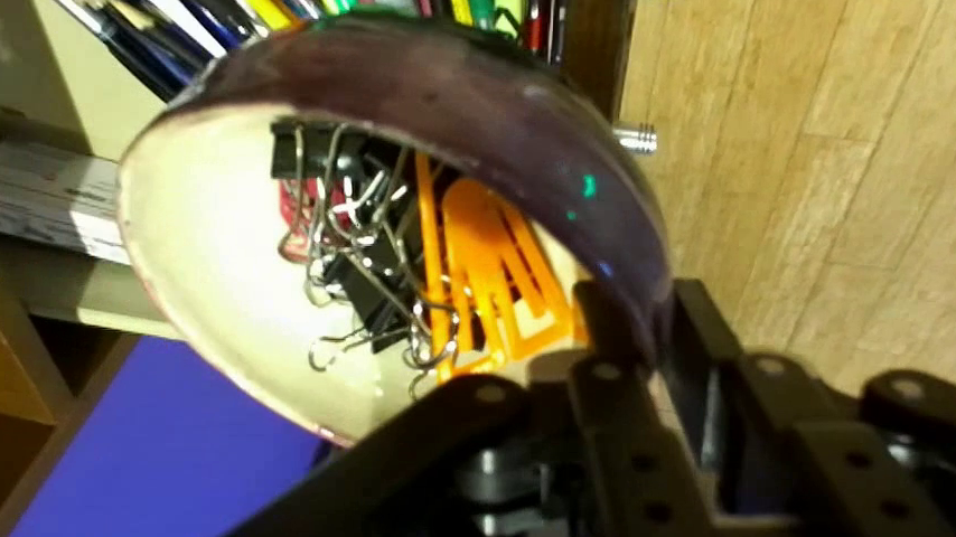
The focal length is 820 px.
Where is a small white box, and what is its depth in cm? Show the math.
Location: (37, 188)
Endpoints: (40, 241), (62, 150)
Size in pixels = sqrt((62 - 40)^2 + (241 - 150)^2) = 94 px
Real size ≈ 4.9 cm
Depth = focal length * real size / size in pixels = 820 * 4.9 / 94 = 42.7 cm
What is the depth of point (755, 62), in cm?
138.5
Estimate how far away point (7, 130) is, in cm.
43.4
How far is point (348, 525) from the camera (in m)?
0.09
